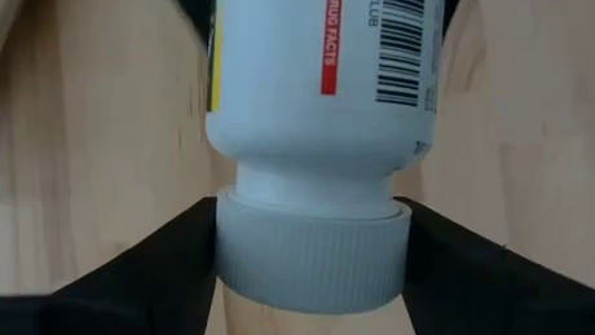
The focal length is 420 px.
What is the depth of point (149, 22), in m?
0.302
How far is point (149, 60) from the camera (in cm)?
30.2
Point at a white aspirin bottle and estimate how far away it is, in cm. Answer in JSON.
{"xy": [325, 45], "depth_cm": 7.4}
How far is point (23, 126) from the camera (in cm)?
32.1
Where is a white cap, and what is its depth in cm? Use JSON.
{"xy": [311, 265], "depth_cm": 7.9}
